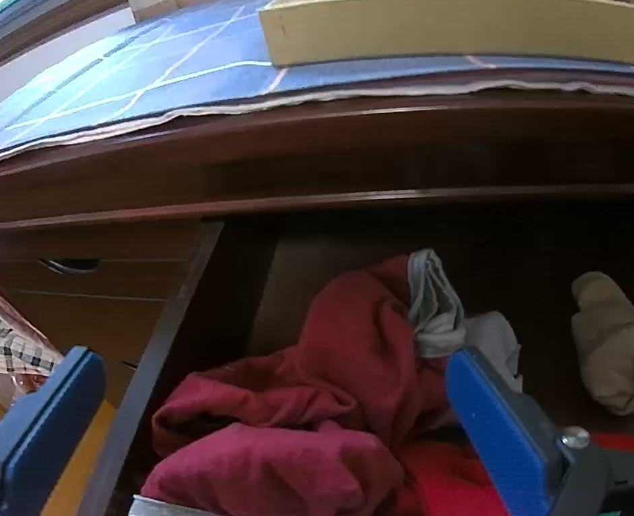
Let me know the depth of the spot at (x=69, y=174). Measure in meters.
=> 0.185 m.
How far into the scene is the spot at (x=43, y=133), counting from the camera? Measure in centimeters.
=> Its depth is about 19.9 cm.
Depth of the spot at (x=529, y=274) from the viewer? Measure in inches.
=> It's about 10.2 in away.
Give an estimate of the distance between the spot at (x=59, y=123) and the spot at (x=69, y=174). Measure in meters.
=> Around 0.055 m.
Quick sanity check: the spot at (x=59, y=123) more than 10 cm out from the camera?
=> Yes
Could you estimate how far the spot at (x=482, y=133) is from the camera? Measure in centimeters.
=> Looks like 14.5 cm.
